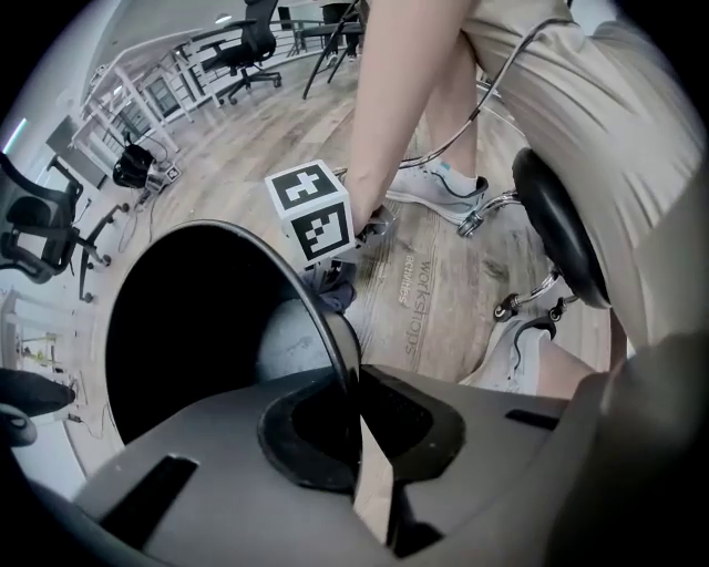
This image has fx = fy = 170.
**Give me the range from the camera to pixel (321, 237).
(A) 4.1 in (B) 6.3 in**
B

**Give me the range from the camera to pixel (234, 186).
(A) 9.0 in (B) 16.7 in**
B

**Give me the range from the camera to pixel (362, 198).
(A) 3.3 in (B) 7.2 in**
B

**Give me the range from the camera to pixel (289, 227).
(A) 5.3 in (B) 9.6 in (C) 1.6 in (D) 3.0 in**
A

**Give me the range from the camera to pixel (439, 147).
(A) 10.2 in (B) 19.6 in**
A

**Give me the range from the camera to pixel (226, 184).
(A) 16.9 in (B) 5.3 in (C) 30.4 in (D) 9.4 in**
A

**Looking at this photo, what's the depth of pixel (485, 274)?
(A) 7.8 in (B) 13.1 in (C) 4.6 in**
B

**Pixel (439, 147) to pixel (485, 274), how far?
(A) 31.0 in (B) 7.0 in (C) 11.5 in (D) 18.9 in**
C

